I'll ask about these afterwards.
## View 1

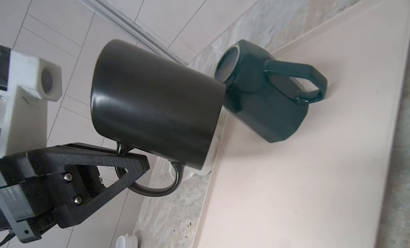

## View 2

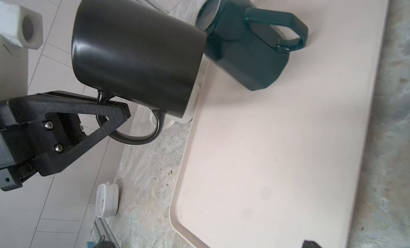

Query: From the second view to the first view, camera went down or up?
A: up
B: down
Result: A: up
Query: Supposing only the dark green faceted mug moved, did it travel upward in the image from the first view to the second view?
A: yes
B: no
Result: A: yes
